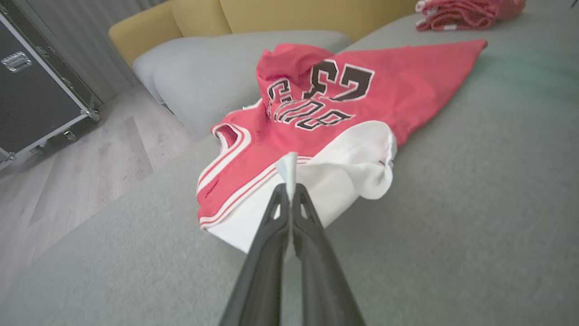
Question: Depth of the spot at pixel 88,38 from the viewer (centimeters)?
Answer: The depth is 238.9 centimeters.

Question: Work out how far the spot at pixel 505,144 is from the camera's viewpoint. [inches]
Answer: Its depth is about 8.2 inches.

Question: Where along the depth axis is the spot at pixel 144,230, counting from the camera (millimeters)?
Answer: Around 254 millimeters.

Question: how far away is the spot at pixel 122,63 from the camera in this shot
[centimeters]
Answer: I'd estimate 265.8 centimeters.

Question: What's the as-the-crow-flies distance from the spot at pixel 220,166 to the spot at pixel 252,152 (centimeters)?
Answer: Best guess: 3.7 centimeters.

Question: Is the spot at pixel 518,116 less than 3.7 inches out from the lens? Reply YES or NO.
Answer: NO.

